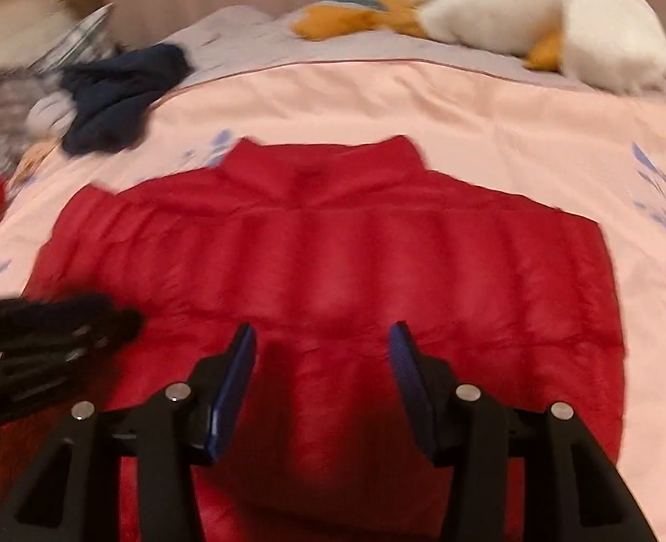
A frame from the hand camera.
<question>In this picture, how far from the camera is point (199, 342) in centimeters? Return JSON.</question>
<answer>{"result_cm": 14.6}</answer>
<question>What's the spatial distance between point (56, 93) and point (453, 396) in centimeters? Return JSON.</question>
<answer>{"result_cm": 106.4}</answer>
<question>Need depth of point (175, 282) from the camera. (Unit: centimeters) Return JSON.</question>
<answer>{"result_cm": 17.7}</answer>
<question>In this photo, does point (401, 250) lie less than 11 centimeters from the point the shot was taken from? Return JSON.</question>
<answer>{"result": false}</answer>
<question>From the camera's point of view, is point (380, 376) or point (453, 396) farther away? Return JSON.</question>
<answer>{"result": "point (380, 376)"}</answer>
